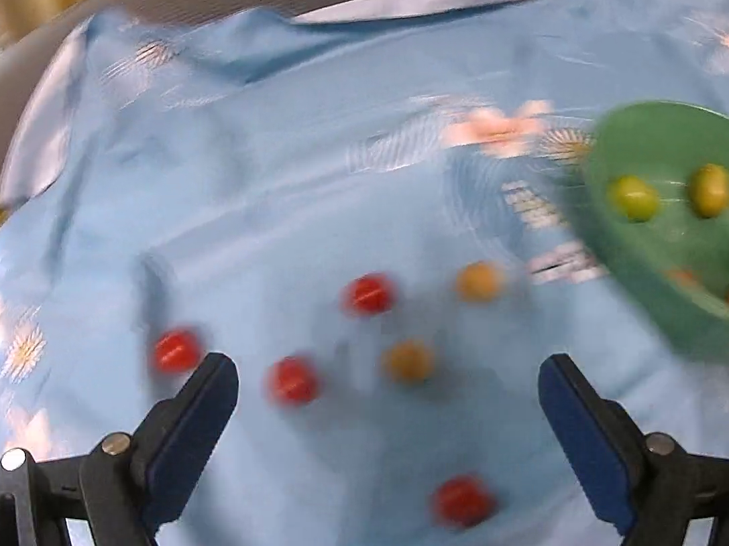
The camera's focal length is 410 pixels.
<question>in the frame, does the small orange ball-shaped fruit at (408, 360) sit left or right of the red cherry tomato at (177, 352)?</question>
<answer>right</answer>
<question>Compared with the red cherry tomato at (177, 352), is the green bowl at (628, 143) further right or left in the photo?</question>
<answer>right</answer>
<question>Is the small orange ball-shaped fruit at (408, 360) farther from the camera or closer to it than the blue floral cloth at (244, 164)?</question>
<answer>closer</answer>
<question>Depth check: is the red cherry tomato at (177, 352) closer to or farther from the camera than the blue floral cloth at (244, 164) is? Answer closer or farther.</question>
<answer>closer</answer>
<question>quick one: does the blue floral cloth at (244, 164) move right or left to get to the small orange ball-shaped fruit at (408, 360)?</question>
<answer>right</answer>
